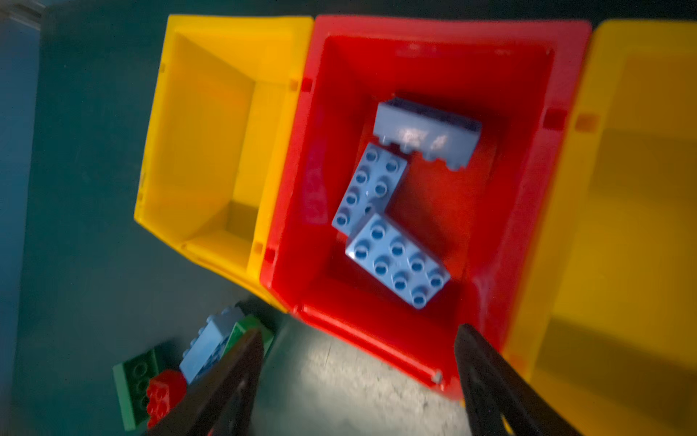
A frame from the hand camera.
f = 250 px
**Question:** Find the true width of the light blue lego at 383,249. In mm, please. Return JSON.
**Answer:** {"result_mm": 33}

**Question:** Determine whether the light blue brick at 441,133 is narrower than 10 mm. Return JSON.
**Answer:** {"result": false}

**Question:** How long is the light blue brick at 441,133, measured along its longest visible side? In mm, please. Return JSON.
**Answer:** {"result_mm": 62}

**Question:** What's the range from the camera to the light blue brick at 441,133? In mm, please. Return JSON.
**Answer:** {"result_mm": 145}

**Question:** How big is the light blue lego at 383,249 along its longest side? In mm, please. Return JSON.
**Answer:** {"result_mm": 61}

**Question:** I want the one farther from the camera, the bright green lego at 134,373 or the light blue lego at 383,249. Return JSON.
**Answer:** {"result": "bright green lego"}

